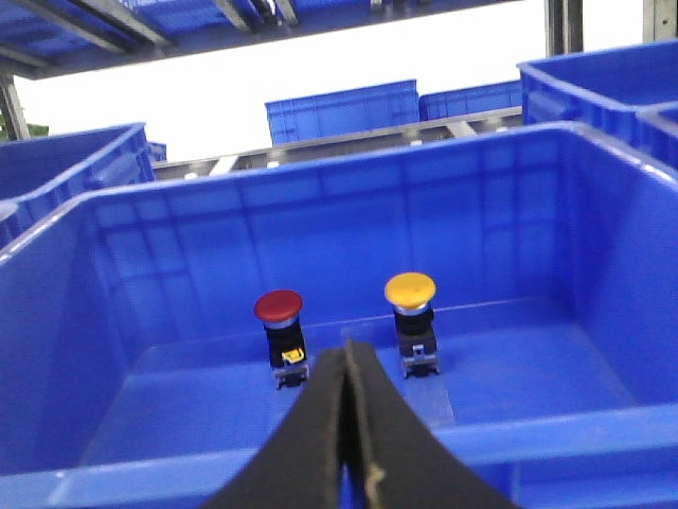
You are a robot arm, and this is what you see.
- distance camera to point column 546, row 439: 156 mm.
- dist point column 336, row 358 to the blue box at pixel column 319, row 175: 345 mm.
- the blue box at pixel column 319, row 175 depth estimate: 440 mm.
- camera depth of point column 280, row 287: 487 mm.
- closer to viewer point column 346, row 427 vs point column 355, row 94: Point column 346, row 427.
